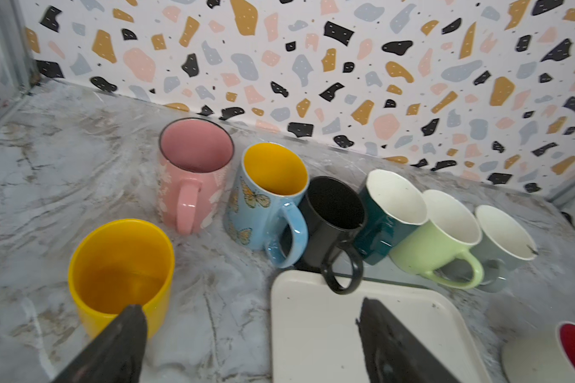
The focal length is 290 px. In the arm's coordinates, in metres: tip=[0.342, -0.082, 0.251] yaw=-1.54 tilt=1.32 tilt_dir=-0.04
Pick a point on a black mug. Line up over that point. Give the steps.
Black mug: pixel (331, 206)
Going straight down, the gripper lands: below the picture
Gap right in the picture: about 0.162 m
Gap up in the picture: about 0.216 m
Picture right, in the arm's axes = (cos(yaw), sin(yaw)) = (cos(-1.54), sin(-1.54)) = (0.031, -1.000)
Picture up, in the arm's axes = (-sin(yaw), cos(yaw)) = (1.000, 0.031)
Move = gap right * picture right + gap up * picture up = 0.162 * (0.031, -1.000) + 0.216 * (1.000, 0.031) = (0.221, -0.155) m
Goal = tip + move = (0.342, -0.082) + (0.221, -0.155) = (0.563, -0.237) m
Length of the move = sqrt(0.221^2 + (-0.155)^2) = 0.270 m
Lined up already (within 0.02 m)? 0.270 >= 0.02, so no
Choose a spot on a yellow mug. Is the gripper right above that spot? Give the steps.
Yellow mug: pixel (121, 267)
Going straight down, the gripper lands: below the picture
Gap right in the picture: about -0.084 m
Gap up in the picture: about 0.114 m
Picture right, in the arm's axes = (cos(yaw), sin(yaw)) = (cos(-1.54), sin(-1.54)) = (0.031, -1.000)
Picture up, in the arm's axes = (-sin(yaw), cos(yaw)) = (1.000, 0.031)
Move = gap right * picture right + gap up * picture up = -0.084 * (0.031, -1.000) + 0.114 * (1.000, 0.031) = (0.111, 0.088) m
Goal = tip + move = (0.342, -0.082) + (0.111, 0.088) = (0.453, 0.006) m
Length of the move = sqrt(0.111^2 + 0.088^2) = 0.142 m
Lined up (within 0.02 m)? 0.142 >= 0.02, so no
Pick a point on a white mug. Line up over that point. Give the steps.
White mug: pixel (558, 362)
Going straight down, the gripper lands: below the picture
Gap right in the picture: about 0.402 m
Gap up in the picture: about 0.056 m
Picture right, in the arm's axes = (cos(yaw), sin(yaw)) = (cos(-1.54), sin(-1.54)) = (0.031, -1.000)
Picture up, in the arm's axes = (-sin(yaw), cos(yaw)) = (1.000, 0.031)
Move = gap right * picture right + gap up * picture up = 0.402 * (0.031, -1.000) + 0.056 * (1.000, 0.031) = (0.068, -0.400) m
Goal = tip + move = (0.342, -0.082) + (0.068, -0.400) = (0.410, -0.482) m
Length of the move = sqrt(0.068^2 + (-0.400)^2) = 0.406 m
Lined up already (within 0.02 m)? 0.406 >= 0.02, so no
